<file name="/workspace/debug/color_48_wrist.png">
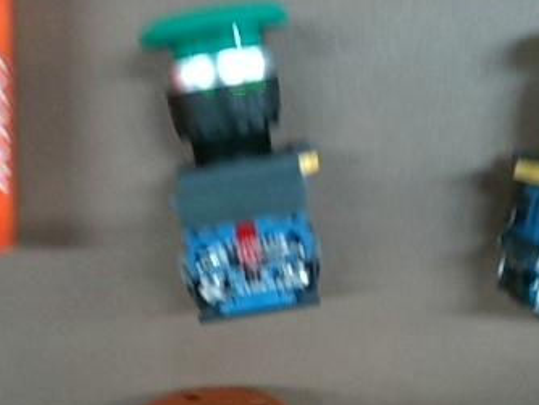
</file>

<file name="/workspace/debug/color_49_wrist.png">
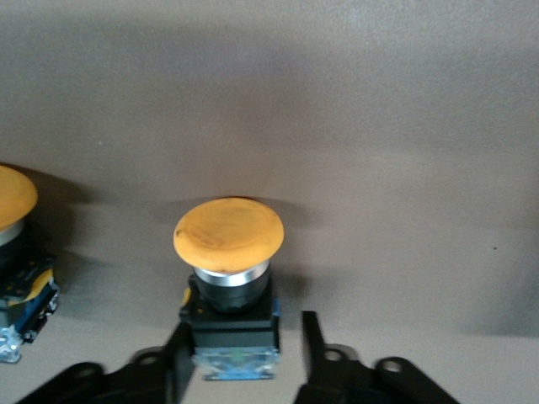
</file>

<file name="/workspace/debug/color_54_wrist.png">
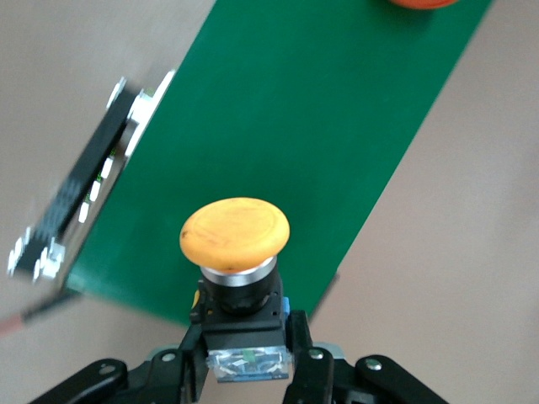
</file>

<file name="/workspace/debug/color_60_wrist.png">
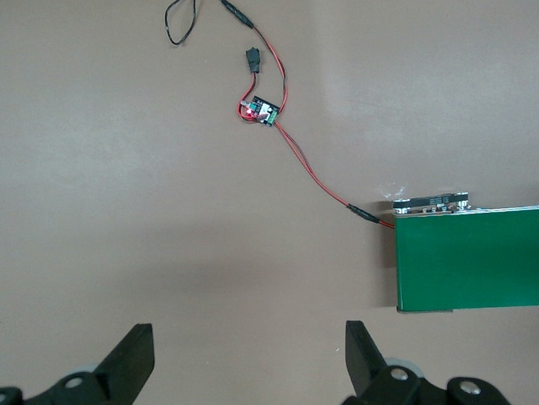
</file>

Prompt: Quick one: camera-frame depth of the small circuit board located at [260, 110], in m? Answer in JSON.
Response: {"answer_m": 0.545}

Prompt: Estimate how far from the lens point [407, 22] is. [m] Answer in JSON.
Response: {"answer_m": 0.516}

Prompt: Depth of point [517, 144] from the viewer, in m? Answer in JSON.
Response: {"answer_m": 0.523}

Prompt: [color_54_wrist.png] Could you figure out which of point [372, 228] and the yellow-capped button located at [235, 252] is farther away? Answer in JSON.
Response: {"answer": "point [372, 228]"}

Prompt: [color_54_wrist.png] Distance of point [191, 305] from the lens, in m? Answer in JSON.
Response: {"answer_m": 0.204}

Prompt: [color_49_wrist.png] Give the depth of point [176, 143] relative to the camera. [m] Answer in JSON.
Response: {"answer_m": 0.120}

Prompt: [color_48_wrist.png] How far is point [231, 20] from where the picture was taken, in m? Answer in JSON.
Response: {"answer_m": 0.150}

